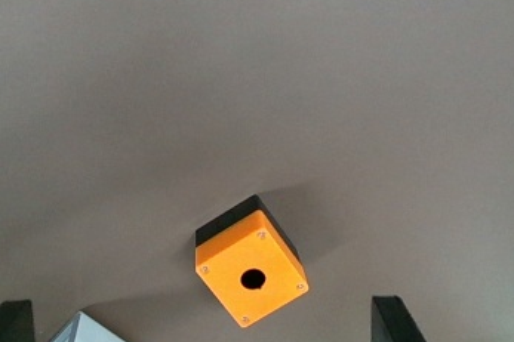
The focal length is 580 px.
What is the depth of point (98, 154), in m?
0.521
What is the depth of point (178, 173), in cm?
53.2
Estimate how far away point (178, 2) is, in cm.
48.5
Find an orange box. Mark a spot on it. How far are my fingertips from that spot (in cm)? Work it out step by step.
Where the fingertips would meet: pixel (202, 307), depth ≈ 16.4 cm
Orange box: pixel (245, 258), depth ≈ 49.4 cm
Ahead = object depth − fingertip depth = 49.4 − 16.4 = 33.0 cm
Right of the fingertips ≈ 1.5 cm
Down from the fingertips ≈ 7.8 cm
Distance = √(ahead² + right² + down²) = √(33.0² + 1.5² + 7.8²) = 33.9 cm
